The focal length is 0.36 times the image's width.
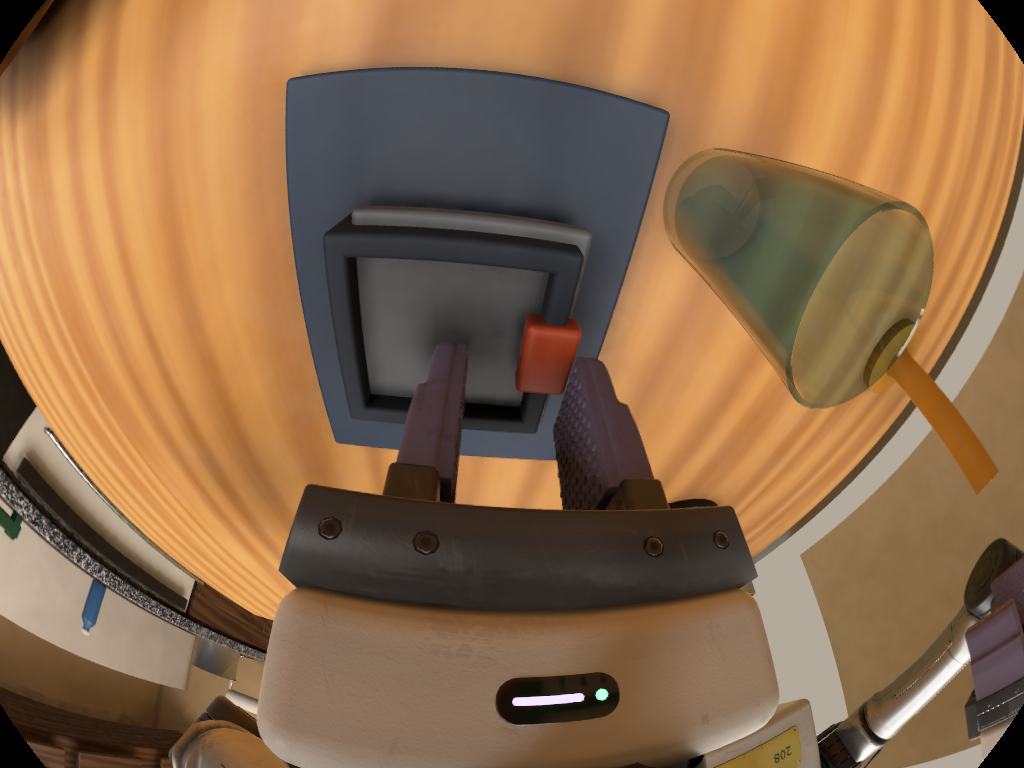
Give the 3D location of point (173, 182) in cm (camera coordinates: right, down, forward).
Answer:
(-14.9, -8.9, 9.2)

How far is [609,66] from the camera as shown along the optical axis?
0.086 meters

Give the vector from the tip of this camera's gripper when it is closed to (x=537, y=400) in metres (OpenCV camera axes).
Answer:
(0.008, 0.004, 0.004)

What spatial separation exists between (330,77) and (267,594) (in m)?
0.768

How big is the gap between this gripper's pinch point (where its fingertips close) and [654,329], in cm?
7.6

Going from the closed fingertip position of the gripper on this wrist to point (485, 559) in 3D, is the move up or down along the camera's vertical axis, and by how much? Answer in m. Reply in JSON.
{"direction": "down", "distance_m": 0.027}

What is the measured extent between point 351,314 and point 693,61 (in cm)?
15.1

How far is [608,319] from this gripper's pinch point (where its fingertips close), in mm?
50

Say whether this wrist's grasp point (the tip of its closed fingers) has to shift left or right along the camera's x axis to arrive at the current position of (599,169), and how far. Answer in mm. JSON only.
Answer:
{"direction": "right", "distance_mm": 28}

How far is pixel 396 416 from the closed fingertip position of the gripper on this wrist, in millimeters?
48

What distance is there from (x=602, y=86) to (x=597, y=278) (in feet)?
0.238

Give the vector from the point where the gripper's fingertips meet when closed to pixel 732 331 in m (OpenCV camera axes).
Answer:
(0.111, -0.029, 0.029)

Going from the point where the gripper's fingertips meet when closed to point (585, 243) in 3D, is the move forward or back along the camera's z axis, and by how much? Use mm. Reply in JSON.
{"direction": "back", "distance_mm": 27}

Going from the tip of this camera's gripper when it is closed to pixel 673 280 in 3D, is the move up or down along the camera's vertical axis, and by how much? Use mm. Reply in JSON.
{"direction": "up", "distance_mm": 47}

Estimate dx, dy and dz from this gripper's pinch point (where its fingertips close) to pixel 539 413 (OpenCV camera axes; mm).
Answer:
(10, 9, 9)

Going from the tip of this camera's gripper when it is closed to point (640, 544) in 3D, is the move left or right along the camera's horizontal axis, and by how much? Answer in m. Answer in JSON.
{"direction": "right", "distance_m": 0.024}

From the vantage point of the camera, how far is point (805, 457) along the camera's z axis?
24.9 centimetres

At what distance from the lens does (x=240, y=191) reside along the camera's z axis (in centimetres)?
10.4

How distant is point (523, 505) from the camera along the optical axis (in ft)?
0.835

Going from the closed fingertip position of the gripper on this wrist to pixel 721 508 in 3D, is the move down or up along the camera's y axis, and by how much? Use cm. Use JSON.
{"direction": "down", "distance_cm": 2.6}
